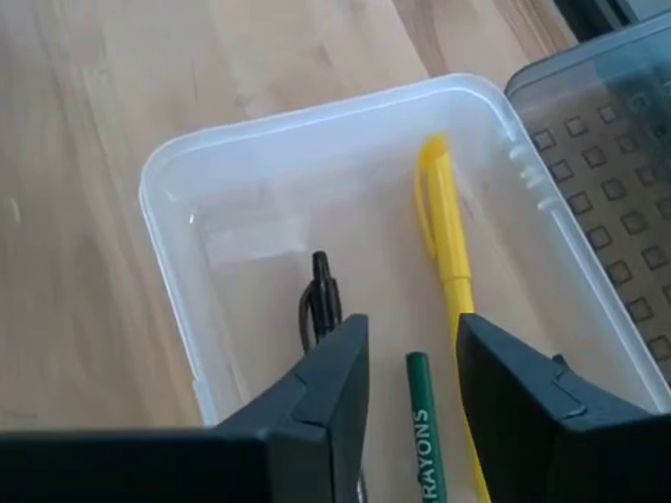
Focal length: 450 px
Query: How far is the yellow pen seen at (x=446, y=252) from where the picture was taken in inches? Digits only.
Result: 6.8
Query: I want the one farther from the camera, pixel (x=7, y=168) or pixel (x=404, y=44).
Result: pixel (x=404, y=44)
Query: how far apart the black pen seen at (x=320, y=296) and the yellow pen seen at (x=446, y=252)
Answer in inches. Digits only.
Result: 2.0
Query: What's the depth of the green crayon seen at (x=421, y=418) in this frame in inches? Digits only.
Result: 6.0
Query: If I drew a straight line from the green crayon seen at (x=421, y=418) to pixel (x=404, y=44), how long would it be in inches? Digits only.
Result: 6.8
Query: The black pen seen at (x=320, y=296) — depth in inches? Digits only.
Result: 6.3
